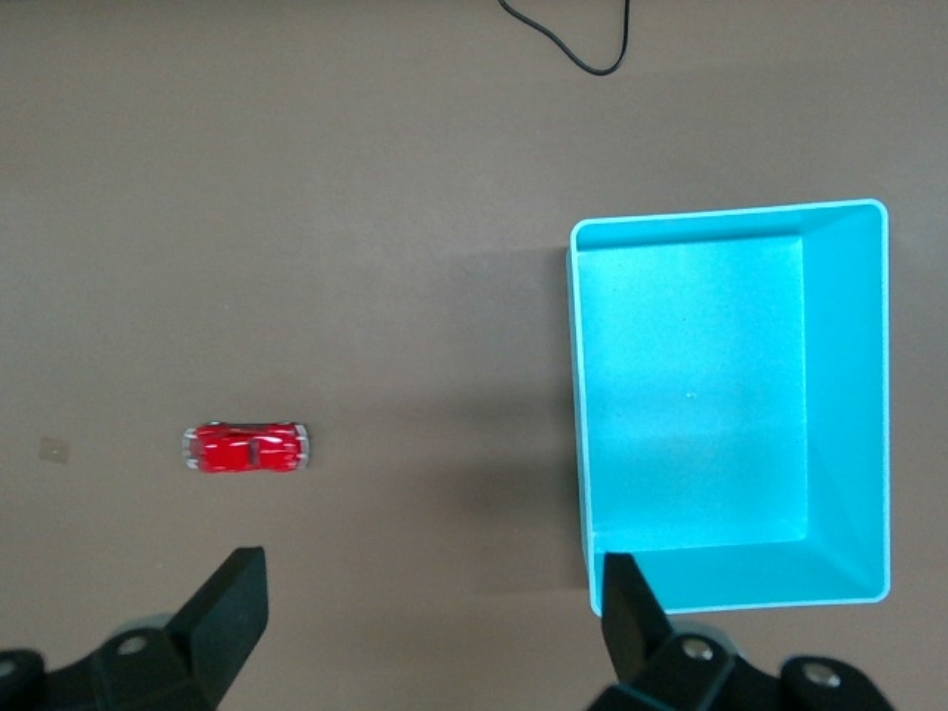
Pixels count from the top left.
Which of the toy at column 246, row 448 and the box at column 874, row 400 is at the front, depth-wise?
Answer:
The closer one is the box.
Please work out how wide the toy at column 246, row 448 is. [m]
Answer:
Close to 0.043 metres.
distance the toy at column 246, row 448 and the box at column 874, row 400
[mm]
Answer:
roughly 539 millimetres
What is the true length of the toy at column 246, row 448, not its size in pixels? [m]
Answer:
I'd say 0.124 metres.
